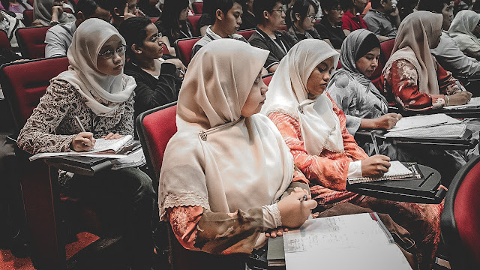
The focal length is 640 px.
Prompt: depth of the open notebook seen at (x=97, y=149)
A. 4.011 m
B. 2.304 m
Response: B

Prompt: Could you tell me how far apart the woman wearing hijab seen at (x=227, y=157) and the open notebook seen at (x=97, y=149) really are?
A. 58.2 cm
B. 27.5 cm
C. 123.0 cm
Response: A

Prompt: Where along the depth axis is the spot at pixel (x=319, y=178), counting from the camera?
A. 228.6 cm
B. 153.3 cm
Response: A

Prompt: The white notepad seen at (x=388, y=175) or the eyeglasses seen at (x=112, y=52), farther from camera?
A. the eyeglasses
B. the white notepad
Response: A

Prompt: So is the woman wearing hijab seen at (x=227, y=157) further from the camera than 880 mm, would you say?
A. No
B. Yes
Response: B

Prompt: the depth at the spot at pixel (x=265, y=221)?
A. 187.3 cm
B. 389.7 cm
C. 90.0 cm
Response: A

